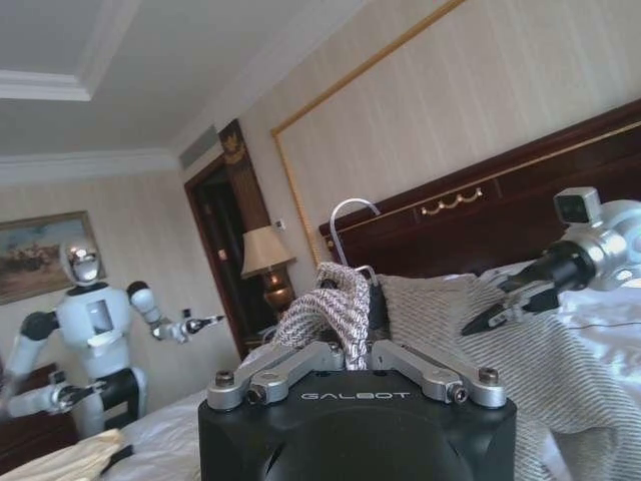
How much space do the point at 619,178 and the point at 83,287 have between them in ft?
7.560

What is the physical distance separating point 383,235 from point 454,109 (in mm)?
829

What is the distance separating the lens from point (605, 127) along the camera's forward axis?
62.62 inches

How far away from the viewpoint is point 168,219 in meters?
3.918

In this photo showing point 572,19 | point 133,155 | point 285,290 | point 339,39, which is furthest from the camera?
point 133,155

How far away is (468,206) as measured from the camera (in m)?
2.058

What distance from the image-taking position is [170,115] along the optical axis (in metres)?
3.372

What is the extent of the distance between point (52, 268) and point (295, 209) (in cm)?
202.9

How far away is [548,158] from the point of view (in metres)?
1.756

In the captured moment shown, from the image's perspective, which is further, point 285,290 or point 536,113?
point 285,290

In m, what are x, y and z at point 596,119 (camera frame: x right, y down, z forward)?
(1.123, -0.518, 1.604)

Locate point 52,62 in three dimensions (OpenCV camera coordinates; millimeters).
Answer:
(-1655, -1127, 2402)

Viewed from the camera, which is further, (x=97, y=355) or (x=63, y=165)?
(x=63, y=165)

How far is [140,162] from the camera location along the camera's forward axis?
12.618 ft

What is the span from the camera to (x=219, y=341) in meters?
3.984

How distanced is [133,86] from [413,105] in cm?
192.5

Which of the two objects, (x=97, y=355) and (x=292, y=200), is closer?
(x=97, y=355)

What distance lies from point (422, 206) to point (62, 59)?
2.354 m

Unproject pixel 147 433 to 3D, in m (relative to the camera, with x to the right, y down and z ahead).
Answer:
(-0.628, 0.674, 1.411)

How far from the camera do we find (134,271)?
3596 mm

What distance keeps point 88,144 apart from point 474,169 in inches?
123.51

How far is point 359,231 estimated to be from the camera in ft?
8.463

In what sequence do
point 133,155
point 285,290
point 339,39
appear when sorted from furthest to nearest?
point 133,155
point 285,290
point 339,39
